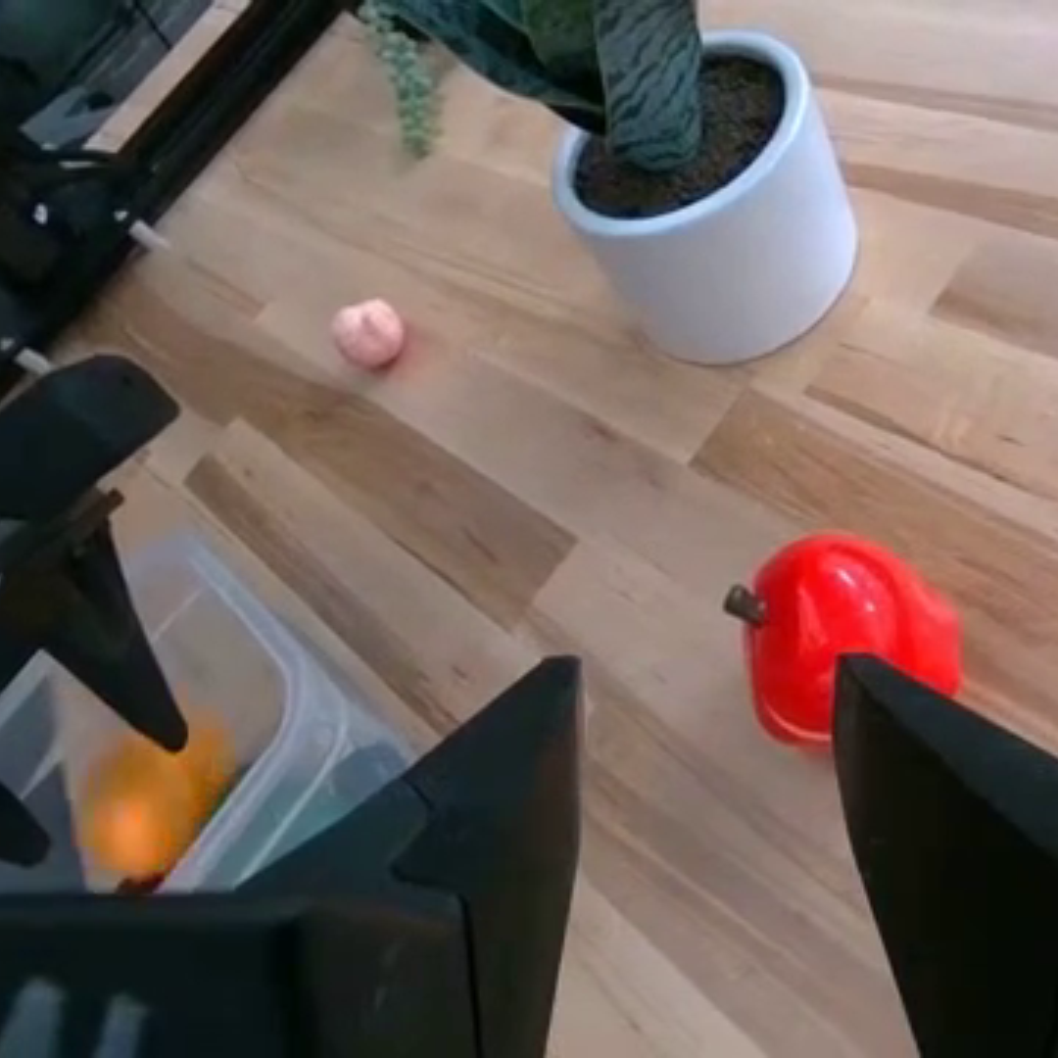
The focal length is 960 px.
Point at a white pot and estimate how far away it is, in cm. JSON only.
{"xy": [733, 268], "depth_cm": 32.2}
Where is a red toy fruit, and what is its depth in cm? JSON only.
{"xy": [836, 603], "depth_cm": 24.8}
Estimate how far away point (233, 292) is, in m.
0.554
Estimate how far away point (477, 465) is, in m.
0.402
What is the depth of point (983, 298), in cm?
33.2
